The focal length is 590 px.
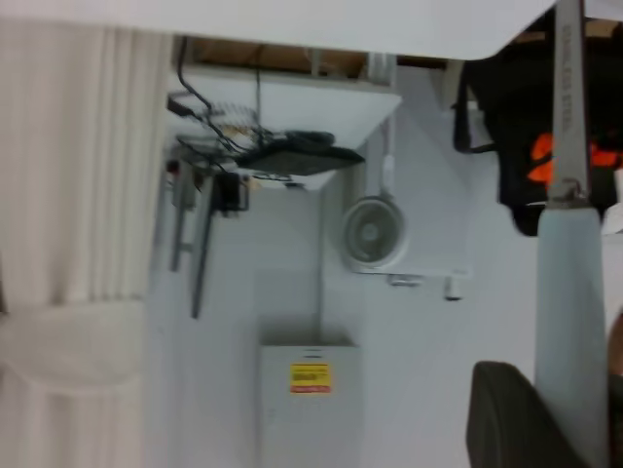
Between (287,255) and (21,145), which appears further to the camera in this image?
(287,255)

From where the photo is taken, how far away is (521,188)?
2801 millimetres

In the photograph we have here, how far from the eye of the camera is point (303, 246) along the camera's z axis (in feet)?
11.523

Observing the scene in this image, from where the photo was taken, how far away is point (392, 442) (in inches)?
143.86

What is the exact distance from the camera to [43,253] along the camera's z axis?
0.684 metres

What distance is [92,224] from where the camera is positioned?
69.9 centimetres

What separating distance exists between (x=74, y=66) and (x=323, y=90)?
0.645m

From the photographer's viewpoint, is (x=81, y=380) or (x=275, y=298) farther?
(x=275, y=298)

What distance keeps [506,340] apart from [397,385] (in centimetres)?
71.8

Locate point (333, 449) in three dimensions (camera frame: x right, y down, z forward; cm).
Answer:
(16.3, 128.5, 363.3)

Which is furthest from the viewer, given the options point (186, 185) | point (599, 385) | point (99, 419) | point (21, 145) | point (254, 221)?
point (254, 221)

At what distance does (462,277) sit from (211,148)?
2031 mm

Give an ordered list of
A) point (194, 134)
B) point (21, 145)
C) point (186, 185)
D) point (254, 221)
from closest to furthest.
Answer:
point (21, 145) → point (194, 134) → point (186, 185) → point (254, 221)

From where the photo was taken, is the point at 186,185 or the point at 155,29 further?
the point at 186,185

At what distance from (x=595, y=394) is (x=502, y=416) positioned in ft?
0.094

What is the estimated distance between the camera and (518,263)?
3.590 m

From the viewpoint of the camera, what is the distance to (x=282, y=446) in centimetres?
360.8

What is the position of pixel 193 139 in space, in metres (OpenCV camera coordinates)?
(-0.342, -0.300, 1.791)

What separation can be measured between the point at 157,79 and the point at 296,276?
2.815 meters

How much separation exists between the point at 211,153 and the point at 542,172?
1577mm

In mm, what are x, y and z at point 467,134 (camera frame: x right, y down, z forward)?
(700, -458, 2588)

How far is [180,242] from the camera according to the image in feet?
6.958

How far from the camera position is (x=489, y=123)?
8.548 ft
